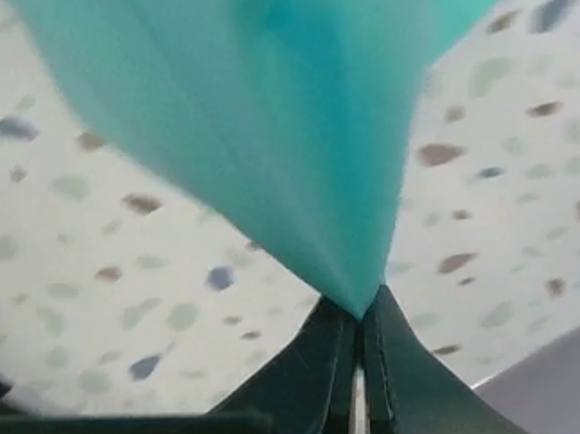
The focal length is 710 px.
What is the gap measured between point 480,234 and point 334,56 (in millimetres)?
161

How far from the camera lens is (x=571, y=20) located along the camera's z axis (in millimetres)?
299

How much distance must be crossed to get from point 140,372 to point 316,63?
21.9cm

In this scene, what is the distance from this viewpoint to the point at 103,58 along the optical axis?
0.875 feet

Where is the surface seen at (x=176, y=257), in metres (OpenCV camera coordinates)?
(-0.054, 0.019, 0.350)

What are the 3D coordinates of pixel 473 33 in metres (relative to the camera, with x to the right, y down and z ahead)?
(0.079, -0.079, 0.297)

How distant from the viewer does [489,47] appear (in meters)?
0.30

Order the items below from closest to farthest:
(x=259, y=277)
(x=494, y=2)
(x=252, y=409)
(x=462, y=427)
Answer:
(x=462, y=427)
(x=252, y=409)
(x=494, y=2)
(x=259, y=277)

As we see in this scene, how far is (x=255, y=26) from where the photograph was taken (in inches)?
9.85

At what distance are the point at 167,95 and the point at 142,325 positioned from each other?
0.15 meters

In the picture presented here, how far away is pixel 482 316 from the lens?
1.348 ft

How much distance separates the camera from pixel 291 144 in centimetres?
25.5

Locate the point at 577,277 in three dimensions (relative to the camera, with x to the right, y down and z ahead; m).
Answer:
(0.170, 0.036, 0.404)

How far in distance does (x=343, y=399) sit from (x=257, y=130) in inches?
7.12

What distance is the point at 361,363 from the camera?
9.9cm

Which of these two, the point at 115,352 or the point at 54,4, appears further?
the point at 115,352

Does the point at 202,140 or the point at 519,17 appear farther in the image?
the point at 519,17

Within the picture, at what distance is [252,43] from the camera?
9.87 inches

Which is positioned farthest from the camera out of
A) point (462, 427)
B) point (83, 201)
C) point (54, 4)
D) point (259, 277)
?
point (259, 277)

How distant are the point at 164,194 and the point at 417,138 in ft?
0.39

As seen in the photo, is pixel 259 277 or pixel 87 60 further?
pixel 259 277

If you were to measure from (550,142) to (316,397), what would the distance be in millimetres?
291

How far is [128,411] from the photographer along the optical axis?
16.28 inches
